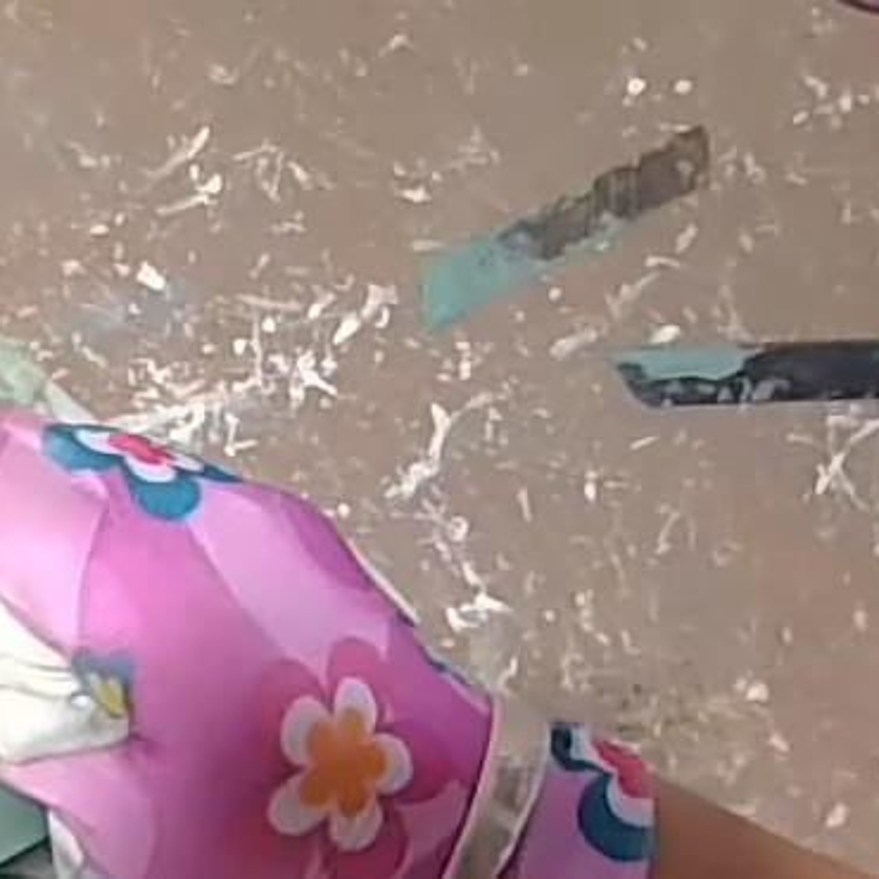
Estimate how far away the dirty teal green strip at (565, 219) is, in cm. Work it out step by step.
Opposite edges: (419, 298), (708, 143)
Actual size: about 9.3 cm
Size in pixels = sqrt((708 - 419)^2 + (298 - 143)^2) = 328 px
Focal length: about 1390 px
Distance = focal length * actual size / size in pixels = 1390 * 9.3 / 328 = 39.4 cm
